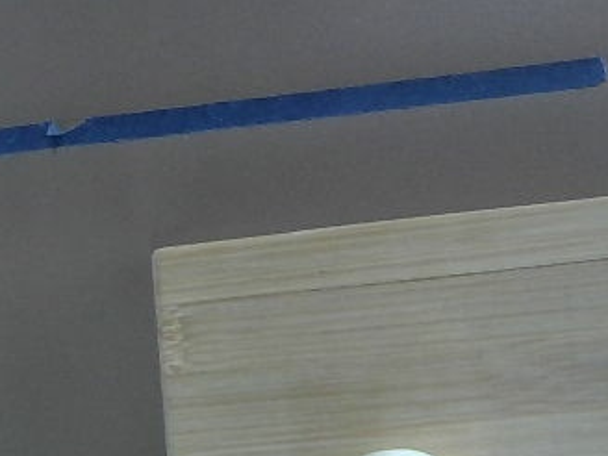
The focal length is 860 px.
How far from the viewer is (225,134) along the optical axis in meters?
0.31

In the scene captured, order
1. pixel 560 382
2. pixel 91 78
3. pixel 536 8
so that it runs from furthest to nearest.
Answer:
pixel 91 78 → pixel 536 8 → pixel 560 382

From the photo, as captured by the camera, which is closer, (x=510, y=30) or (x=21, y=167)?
(x=510, y=30)

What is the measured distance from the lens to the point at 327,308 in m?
0.28

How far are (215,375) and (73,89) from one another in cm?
11.8

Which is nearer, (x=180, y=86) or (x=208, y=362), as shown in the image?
(x=208, y=362)

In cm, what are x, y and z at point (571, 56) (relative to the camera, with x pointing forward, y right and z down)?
(29.0, 9.2, -5.9)

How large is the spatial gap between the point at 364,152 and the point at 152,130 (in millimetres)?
78

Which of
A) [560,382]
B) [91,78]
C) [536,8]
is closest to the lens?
[560,382]

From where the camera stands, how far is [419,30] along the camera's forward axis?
11.76 inches

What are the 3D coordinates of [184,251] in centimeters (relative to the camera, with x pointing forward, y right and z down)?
(29.4, -4.1, 0.8)

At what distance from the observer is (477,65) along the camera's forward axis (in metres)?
0.29

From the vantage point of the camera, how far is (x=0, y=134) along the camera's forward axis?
1.054ft

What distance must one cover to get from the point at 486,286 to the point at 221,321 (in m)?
0.09

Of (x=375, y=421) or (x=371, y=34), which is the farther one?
(x=371, y=34)

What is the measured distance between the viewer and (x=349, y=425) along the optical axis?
0.28 m

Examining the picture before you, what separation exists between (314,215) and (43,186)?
0.332 feet

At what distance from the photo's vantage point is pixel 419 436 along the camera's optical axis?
0.28 meters

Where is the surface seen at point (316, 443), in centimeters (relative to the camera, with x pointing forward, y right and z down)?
(28.3, 0.4, 7.0)

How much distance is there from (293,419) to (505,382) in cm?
6.9

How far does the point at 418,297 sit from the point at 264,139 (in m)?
0.08

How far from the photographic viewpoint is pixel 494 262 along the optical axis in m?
0.28

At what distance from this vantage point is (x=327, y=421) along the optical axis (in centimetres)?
28.3
